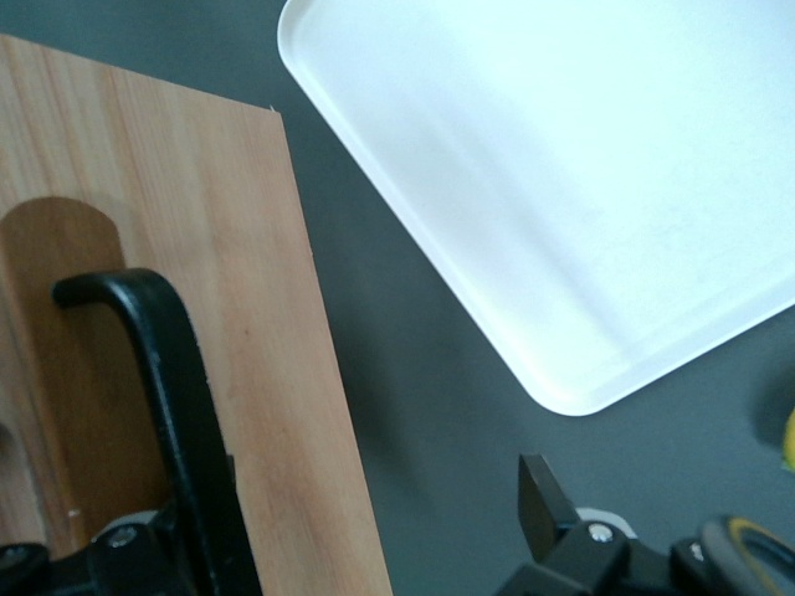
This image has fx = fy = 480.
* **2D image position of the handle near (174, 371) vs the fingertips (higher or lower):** higher
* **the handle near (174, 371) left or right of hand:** left
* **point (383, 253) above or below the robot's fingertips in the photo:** above
